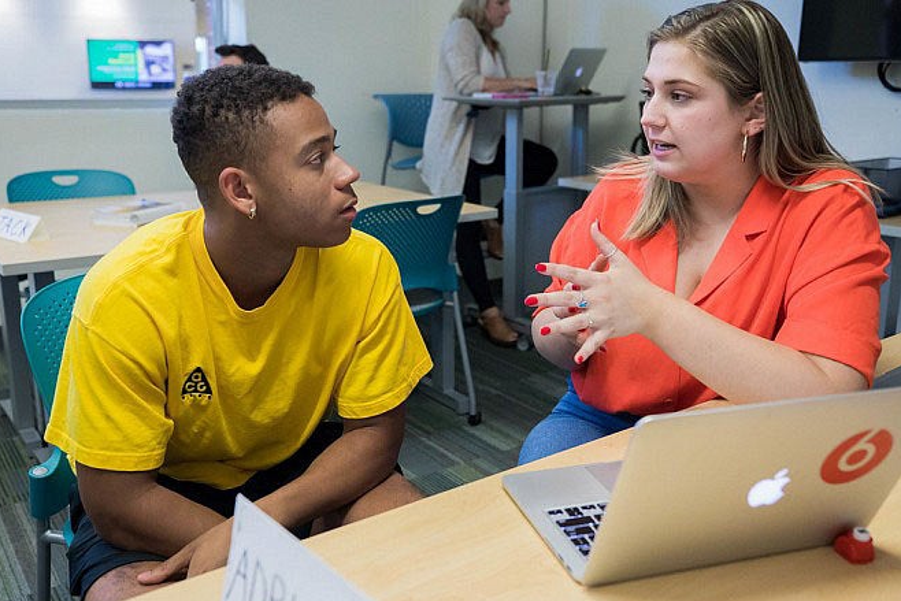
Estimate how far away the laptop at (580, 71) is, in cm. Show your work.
Endpoints: (553, 95), (606, 49)
Actual size ≈ 32.5 cm
Size in the image = √((606 - 553)² + (95 - 49)²) = 70 px
Focal length ≈ 860 px
Distance = focal length × actual size / size in the image = 860 × 32.5 / 70 = 399.3 cm
